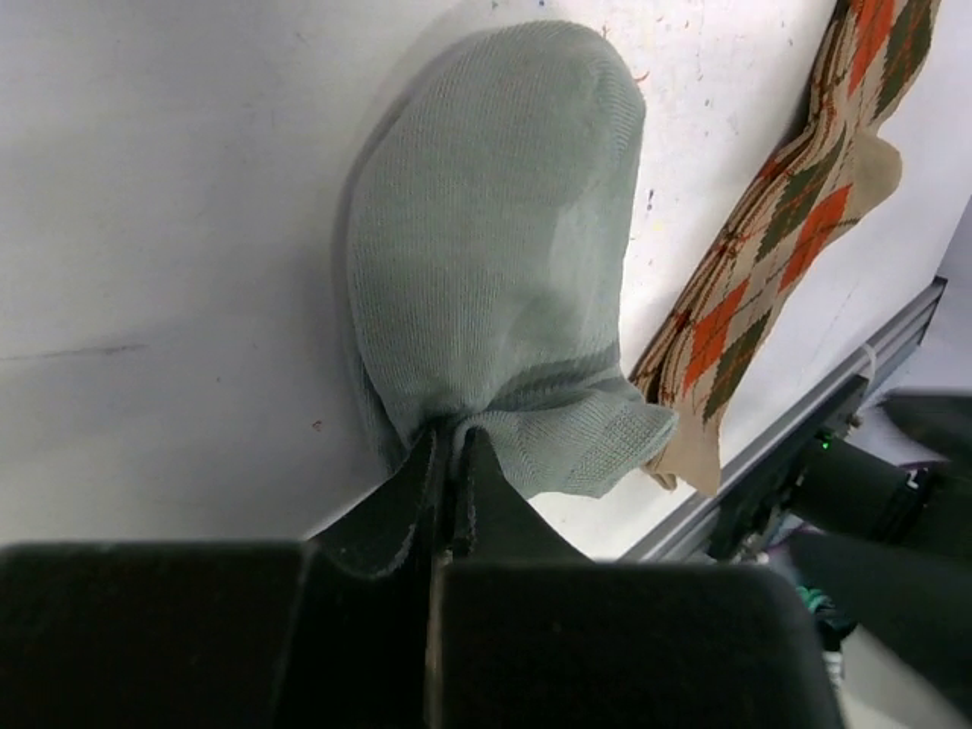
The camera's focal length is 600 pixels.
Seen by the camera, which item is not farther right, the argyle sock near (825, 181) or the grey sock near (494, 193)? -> the grey sock
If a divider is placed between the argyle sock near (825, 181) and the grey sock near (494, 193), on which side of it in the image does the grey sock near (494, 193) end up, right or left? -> left
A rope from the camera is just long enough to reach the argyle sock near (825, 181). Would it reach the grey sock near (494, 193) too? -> yes
